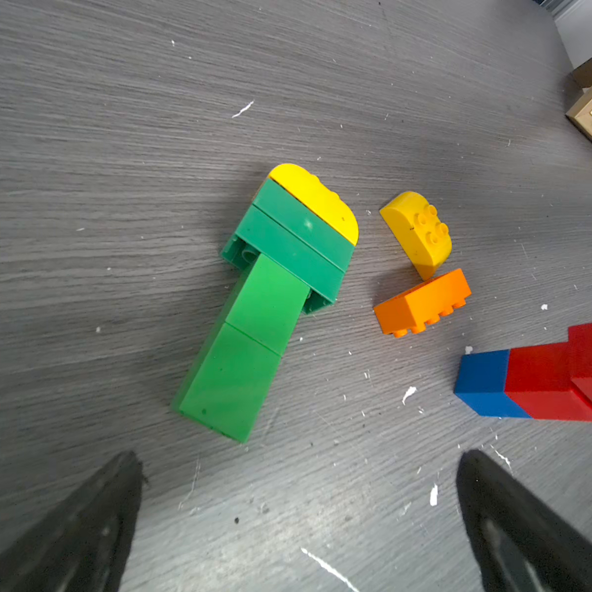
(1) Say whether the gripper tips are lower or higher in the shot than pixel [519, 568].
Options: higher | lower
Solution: higher
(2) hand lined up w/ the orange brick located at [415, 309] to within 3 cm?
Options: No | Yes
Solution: No
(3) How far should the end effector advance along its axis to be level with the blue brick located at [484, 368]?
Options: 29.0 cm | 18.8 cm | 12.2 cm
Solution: 12.2 cm
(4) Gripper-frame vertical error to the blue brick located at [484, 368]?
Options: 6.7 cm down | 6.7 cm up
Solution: 6.7 cm down
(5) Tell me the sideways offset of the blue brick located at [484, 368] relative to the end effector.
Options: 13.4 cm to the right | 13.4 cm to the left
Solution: 13.4 cm to the right
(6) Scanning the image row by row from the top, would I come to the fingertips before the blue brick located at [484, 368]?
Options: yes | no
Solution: no
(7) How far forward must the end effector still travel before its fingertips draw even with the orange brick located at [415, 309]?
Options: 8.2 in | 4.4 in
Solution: 4.4 in
